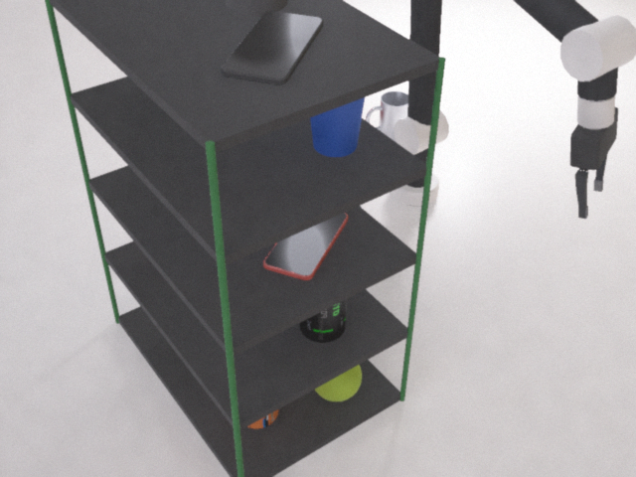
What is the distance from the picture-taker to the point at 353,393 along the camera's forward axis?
1253mm

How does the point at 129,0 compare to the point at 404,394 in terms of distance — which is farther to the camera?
the point at 404,394

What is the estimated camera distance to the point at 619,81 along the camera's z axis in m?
2.08

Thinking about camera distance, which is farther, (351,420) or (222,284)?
(351,420)

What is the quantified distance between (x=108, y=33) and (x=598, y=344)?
0.95 meters

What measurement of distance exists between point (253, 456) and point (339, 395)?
0.516 feet

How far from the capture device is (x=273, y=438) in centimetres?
122.6

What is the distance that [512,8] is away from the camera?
2.41 meters

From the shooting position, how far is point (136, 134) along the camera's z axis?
105.5cm

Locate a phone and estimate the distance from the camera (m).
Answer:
(305, 249), 1.096 m

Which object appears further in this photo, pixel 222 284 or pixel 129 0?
pixel 129 0

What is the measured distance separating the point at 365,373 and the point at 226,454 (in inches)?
10.41

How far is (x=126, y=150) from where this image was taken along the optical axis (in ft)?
3.37

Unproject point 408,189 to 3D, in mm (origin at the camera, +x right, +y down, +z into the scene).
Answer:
(186, -101, 1668)

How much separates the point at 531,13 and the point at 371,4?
126.3 centimetres

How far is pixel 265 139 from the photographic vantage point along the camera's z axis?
1.05 meters

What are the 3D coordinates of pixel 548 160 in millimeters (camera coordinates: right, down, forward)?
(512, -174, 1812)

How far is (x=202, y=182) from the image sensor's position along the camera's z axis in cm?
97.7
